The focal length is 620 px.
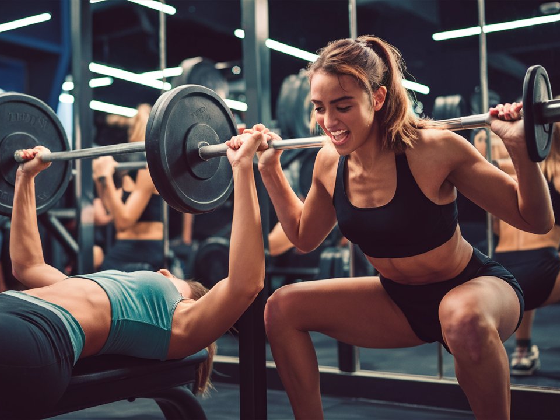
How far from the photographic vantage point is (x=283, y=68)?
188 inches

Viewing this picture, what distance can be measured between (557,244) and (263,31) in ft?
6.00

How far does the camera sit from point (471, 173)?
166 cm

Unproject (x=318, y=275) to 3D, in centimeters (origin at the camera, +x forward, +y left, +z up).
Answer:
(383, -23, -40)

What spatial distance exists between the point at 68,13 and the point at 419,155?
5.63 meters

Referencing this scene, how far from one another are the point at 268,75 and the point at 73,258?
1.96m

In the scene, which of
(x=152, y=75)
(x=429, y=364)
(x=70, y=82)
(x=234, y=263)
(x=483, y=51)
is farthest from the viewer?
(x=70, y=82)

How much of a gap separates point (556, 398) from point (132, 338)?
1843 mm

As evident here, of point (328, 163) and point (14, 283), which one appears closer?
point (328, 163)

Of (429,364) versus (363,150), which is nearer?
(363,150)

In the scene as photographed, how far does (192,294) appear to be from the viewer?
2.01 metres

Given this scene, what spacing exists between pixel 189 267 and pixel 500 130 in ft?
10.7

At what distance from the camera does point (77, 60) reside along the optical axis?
381 centimetres

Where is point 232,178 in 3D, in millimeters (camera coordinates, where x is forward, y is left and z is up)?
(2270, 174, 114)

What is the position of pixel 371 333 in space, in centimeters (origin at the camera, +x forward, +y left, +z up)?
(179, -26, -35)

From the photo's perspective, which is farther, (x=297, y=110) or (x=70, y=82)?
(x=70, y=82)

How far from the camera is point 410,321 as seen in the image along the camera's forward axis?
1737mm

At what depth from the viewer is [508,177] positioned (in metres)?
1.62

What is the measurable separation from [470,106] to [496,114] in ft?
5.40

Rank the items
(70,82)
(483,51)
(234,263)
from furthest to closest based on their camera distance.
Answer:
(70,82) → (483,51) → (234,263)

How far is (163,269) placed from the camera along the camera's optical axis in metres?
2.05

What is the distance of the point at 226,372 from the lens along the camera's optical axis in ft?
11.3

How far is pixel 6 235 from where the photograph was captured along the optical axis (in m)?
4.70
